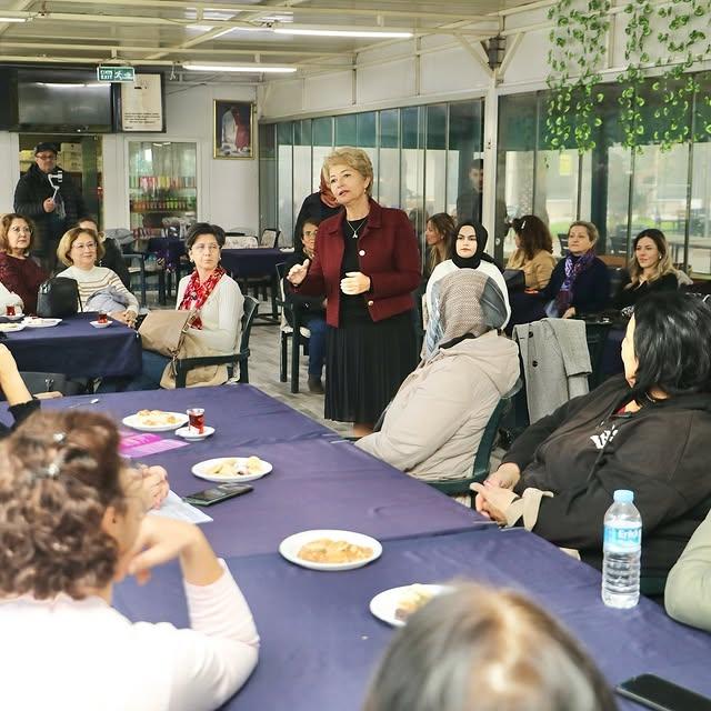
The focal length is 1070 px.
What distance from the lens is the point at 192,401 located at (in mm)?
4148

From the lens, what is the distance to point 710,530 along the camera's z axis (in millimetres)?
2188

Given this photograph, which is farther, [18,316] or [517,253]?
[517,253]

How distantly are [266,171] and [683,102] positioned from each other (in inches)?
406

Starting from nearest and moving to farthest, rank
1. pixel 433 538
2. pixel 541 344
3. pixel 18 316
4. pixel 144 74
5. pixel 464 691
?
1. pixel 464 691
2. pixel 433 538
3. pixel 541 344
4. pixel 18 316
5. pixel 144 74

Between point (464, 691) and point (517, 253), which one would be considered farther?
point (517, 253)

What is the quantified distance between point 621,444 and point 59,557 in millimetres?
1733

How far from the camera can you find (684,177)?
898 cm

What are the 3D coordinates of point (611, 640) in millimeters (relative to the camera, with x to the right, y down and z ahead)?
(473, 527, 1973)

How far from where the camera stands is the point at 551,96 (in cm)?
1043

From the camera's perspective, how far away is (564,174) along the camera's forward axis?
1057cm

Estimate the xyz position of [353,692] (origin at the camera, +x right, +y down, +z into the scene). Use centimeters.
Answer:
(0, 56, 177)

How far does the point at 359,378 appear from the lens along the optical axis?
17.5 ft

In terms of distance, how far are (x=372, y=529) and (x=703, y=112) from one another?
7044 millimetres

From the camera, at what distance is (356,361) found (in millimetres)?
5301

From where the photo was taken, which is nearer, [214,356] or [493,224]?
[214,356]

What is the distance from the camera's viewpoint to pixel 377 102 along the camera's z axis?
556 inches

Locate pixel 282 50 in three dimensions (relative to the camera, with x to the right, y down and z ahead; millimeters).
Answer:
(-983, -4122, 14422)

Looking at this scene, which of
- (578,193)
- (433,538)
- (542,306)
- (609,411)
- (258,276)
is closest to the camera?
(433,538)

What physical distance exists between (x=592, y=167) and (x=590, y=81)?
835 mm

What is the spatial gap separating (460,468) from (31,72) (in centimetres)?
1399

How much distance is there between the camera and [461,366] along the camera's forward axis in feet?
12.1

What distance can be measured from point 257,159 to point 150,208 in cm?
204
